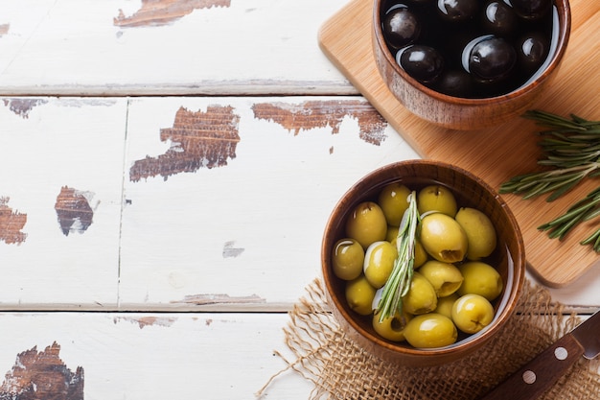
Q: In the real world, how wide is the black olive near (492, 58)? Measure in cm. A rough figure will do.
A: That'd be about 2 cm.
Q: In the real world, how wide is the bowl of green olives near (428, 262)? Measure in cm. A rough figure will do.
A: That'd be about 10 cm.
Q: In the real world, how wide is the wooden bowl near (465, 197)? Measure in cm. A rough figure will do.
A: That'd be about 10 cm.
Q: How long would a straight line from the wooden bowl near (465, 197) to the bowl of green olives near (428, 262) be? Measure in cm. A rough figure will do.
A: Somewhere around 4 cm.
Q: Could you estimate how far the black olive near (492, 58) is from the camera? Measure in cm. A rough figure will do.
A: Approximately 61 cm.
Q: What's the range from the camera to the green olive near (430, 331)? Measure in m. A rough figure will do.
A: Roughly 0.60 m.
